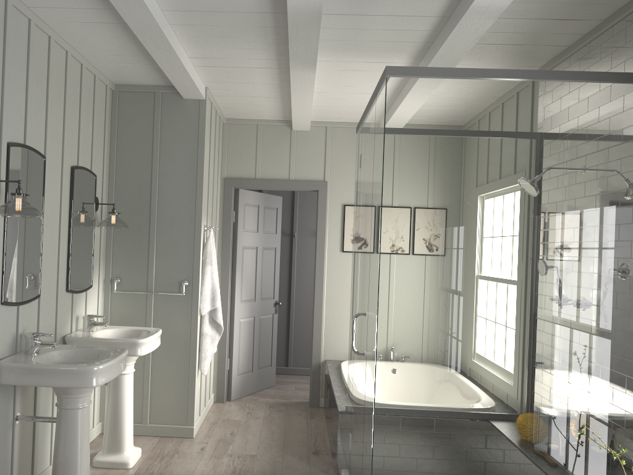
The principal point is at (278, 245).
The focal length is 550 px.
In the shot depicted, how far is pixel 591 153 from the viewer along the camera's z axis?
2412 mm

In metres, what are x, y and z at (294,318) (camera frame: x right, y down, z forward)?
(0.20, 0.88, 6.64)

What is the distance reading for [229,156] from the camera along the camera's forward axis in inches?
211

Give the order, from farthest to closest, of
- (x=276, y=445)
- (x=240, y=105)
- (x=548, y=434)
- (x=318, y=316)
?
(x=318, y=316), (x=240, y=105), (x=276, y=445), (x=548, y=434)

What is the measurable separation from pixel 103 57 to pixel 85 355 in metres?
2.00

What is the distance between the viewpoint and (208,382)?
502 centimetres

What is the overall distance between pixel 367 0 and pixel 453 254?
4.39 feet

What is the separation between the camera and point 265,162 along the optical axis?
211 inches

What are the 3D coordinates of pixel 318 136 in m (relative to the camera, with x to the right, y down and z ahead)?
(0.39, -1.07, 5.33)

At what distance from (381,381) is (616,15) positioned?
2172mm

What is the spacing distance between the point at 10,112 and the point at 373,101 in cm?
190

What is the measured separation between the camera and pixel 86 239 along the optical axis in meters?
3.90

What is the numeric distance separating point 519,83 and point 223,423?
3.56 m

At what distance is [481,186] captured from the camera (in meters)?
2.43

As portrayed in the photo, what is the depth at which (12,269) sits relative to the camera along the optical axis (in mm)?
2902

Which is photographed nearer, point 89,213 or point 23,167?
point 23,167

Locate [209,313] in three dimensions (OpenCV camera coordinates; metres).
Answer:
(-0.56, 0.55, 4.51)

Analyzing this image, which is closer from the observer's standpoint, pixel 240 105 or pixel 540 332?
pixel 540 332

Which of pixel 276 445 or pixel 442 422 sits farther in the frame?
pixel 276 445

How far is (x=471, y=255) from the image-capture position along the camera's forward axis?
7.97 feet

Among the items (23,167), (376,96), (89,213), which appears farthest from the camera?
(89,213)

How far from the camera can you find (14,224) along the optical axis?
2.90 m

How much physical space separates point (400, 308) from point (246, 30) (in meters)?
1.84
